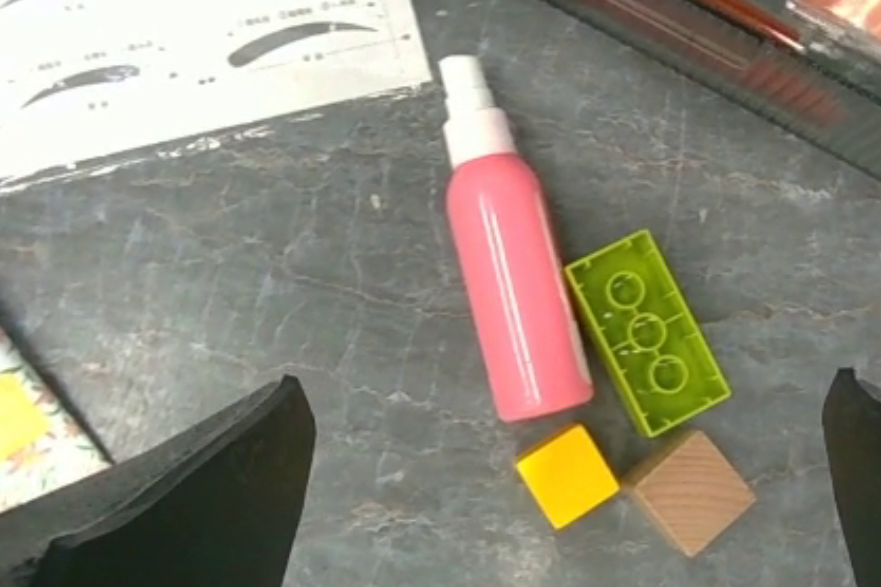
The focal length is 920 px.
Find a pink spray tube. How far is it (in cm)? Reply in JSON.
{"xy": [539, 383], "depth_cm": 29.3}
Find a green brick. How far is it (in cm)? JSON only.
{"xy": [645, 334], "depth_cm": 32.0}
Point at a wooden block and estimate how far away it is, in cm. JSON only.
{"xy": [689, 493], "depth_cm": 29.6}
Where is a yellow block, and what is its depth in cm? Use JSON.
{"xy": [571, 482], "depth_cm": 29.5}
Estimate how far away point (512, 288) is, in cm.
29.6
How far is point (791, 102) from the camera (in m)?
0.274
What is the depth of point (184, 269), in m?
0.311
